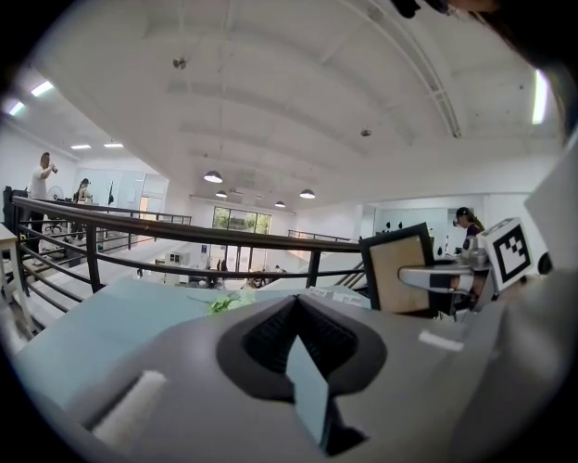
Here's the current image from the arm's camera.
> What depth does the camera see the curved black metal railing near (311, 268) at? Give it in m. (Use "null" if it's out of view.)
About 0.89 m
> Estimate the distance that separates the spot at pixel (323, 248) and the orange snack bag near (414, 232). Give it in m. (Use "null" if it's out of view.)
null
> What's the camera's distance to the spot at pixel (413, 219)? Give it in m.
About 3.90 m
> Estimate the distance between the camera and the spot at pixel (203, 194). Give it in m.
About 5.79 m
